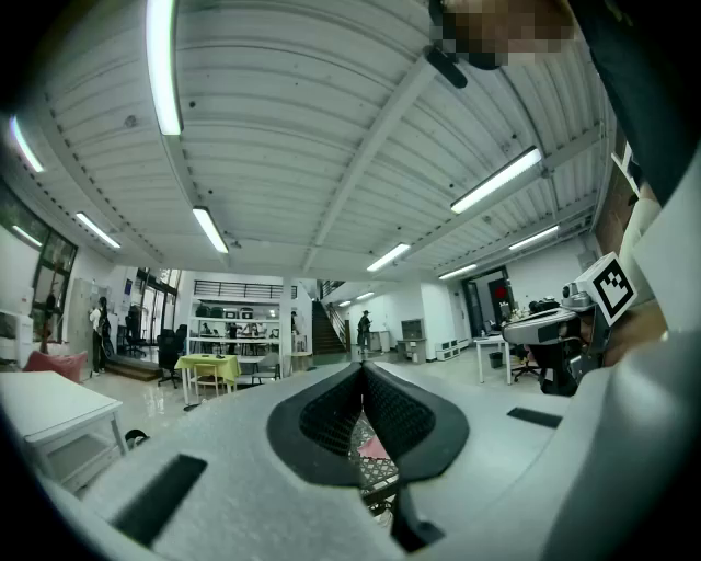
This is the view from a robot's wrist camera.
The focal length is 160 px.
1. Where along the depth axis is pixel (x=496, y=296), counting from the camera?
489.4cm
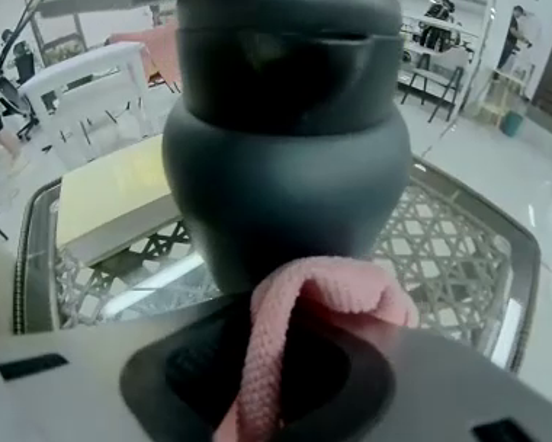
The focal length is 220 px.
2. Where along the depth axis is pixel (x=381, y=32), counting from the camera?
8.6cm
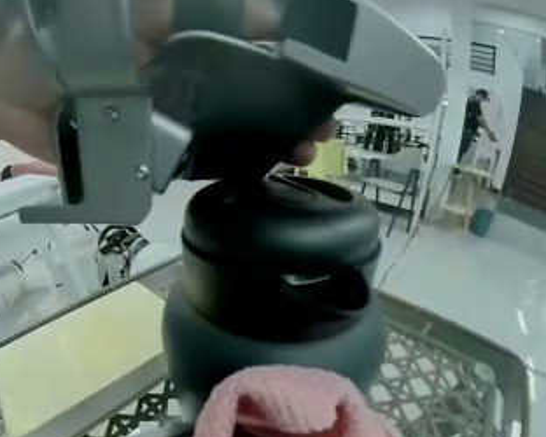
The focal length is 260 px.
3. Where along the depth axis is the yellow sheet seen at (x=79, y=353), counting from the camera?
20.2cm
